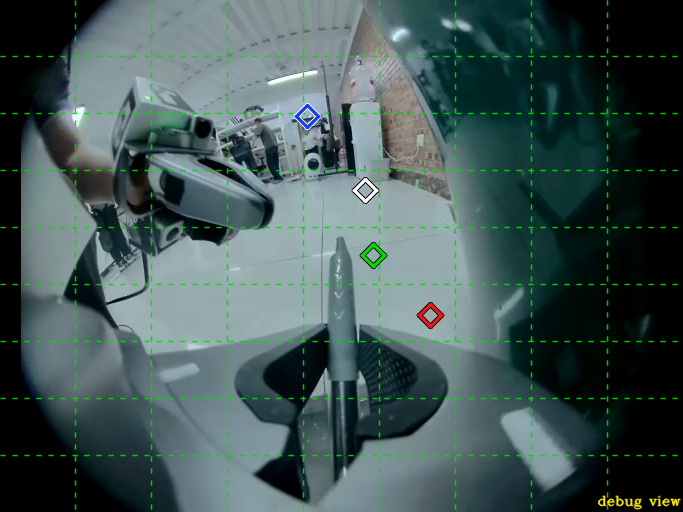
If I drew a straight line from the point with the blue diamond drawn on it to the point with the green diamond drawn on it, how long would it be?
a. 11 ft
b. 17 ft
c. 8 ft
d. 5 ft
b.

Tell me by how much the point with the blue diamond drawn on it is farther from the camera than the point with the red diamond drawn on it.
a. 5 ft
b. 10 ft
b.

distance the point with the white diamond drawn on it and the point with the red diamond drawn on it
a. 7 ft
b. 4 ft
b.

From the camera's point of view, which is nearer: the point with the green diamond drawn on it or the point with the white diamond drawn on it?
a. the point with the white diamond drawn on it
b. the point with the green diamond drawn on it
b.

